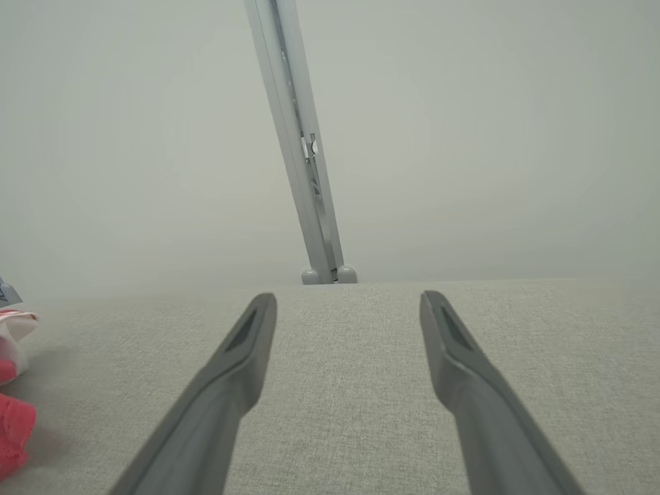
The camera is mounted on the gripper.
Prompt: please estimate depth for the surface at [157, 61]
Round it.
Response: Approximately 64 centimeters

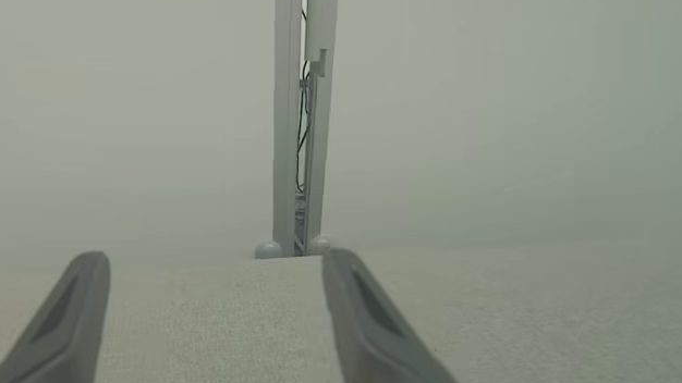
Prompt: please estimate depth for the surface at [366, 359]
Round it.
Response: Approximately 8 centimeters

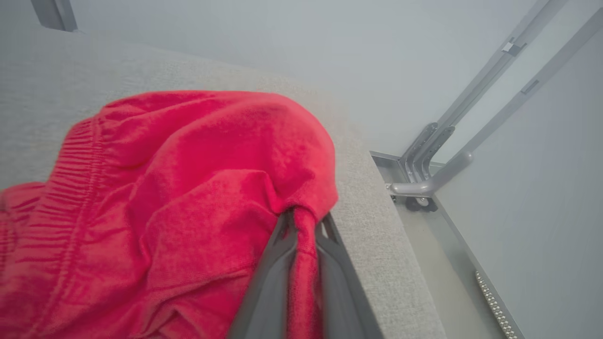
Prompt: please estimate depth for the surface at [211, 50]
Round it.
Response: Approximately 54 centimeters

